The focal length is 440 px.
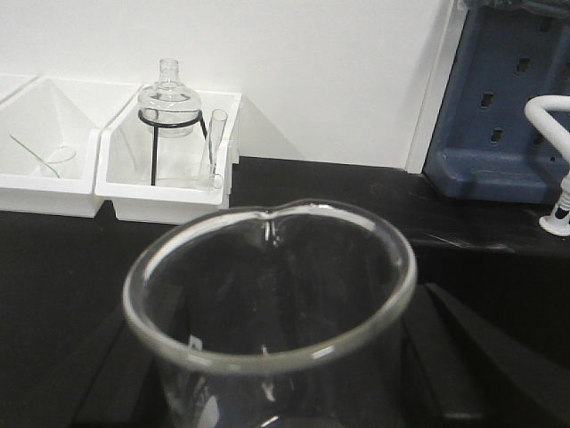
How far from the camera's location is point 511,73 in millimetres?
656

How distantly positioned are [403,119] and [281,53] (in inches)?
8.99

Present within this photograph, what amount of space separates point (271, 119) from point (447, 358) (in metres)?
0.671

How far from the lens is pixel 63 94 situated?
27.49 inches

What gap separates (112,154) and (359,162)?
0.411 meters

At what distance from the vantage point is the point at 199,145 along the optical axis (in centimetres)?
65.4

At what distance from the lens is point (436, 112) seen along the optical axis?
0.708 m

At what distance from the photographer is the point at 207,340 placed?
0.118 metres

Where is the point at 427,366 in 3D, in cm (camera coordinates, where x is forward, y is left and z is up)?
(8.2, -2.6, -3.1)

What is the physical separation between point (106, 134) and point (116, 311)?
497 millimetres

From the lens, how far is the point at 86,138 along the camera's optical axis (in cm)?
73.0

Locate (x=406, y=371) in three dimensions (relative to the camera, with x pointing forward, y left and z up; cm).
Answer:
(8.9, -2.4, -3.5)

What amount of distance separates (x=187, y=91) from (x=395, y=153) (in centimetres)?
37.7

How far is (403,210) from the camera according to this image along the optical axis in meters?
0.661

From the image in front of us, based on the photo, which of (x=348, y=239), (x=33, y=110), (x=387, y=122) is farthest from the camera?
(x=387, y=122)

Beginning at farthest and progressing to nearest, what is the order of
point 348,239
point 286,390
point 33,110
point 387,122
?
1. point 387,122
2. point 33,110
3. point 348,239
4. point 286,390

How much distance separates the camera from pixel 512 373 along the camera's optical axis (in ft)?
0.232

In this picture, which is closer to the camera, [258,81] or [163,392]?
[163,392]

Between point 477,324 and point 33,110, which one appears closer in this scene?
point 477,324

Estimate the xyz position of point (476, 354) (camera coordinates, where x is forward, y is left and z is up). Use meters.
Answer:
(0.080, -0.035, -0.028)

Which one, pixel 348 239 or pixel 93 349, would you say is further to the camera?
pixel 348 239

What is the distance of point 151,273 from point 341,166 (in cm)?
68.1

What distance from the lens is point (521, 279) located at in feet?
1.944
